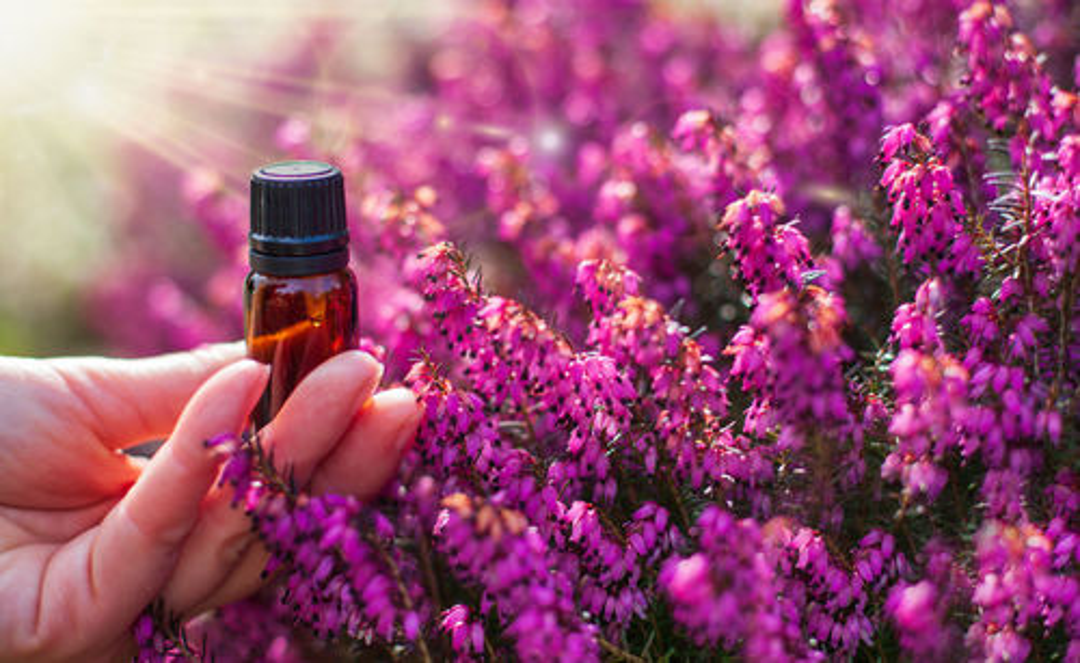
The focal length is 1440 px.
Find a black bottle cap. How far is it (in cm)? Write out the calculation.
Position in the image: (299, 219)
Endpoints: (299, 163), (299, 275)
Apparent size = 275 - 163 = 112 px
Actual size ≈ 2.5 cm
Depth = focal length * actual size / apparent size = 1440 * 2.5 / 112 = 32.1 cm
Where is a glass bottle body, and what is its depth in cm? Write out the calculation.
Position in the image: (297, 329)
Endpoints: (253, 422), (329, 273)
Apparent size = sqrt((329 - 253)^2 + (422 - 273)^2) = 167 px
Actual size ≈ 3.9 cm
Depth = focal length * actual size / apparent size = 1440 * 3.9 / 167 = 33.6 cm
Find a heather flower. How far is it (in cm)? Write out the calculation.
Position in the image: (925, 204)
Endpoints: (893, 128), (955, 271)
Apparent size = sqrt((955 - 893)^2 + (271 - 128)^2) = 156 px
Actual size ≈ 3.4 cm
Depth = focal length * actual size / apparent size = 1440 * 3.4 / 156 = 31.4 cm
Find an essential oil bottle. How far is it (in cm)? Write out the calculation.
Position in the image: (297, 277)
Endpoints: (268, 422), (303, 163)
Apparent size = sqrt((303 - 268)^2 + (422 - 163)^2) = 261 px
Actual size ≈ 5.9 cm
Depth = focal length * actual size / apparent size = 1440 * 5.9 / 261 = 32.6 cm
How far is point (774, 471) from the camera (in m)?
0.33
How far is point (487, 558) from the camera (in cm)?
27.3
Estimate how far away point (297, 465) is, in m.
0.33
